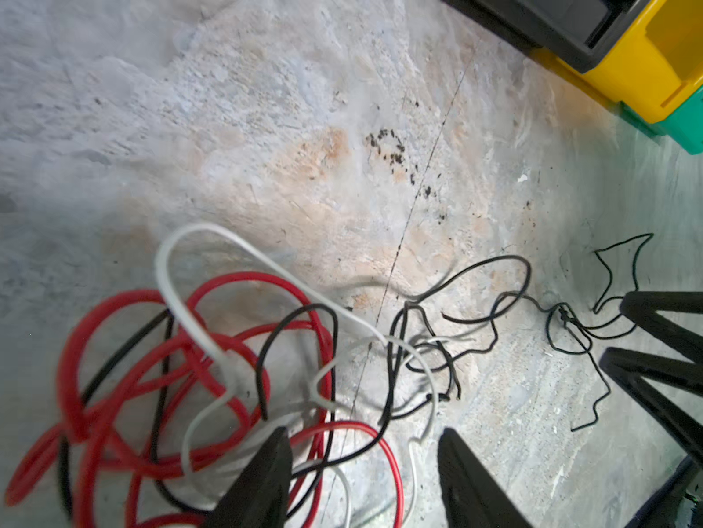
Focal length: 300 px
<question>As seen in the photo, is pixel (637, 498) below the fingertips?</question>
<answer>Yes</answer>
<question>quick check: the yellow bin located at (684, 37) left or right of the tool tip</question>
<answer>Right</answer>
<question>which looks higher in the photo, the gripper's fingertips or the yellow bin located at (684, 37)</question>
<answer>The yellow bin located at (684, 37)</answer>
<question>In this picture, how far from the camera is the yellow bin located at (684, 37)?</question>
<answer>Approximately 225 millimetres</answer>
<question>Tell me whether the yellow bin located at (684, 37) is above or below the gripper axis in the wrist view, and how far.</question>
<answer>135 millimetres up</answer>
